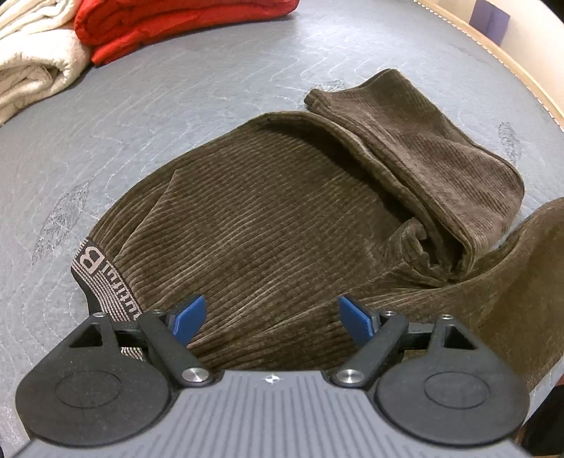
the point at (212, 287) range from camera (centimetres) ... 22.9
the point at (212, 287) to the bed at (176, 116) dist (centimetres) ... 28.3
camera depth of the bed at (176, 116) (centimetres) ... 36.0
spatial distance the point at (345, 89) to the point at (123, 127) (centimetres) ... 37.7
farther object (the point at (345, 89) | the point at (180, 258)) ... point at (345, 89)
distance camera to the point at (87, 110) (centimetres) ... 39.3
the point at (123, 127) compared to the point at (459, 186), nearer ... point at (459, 186)
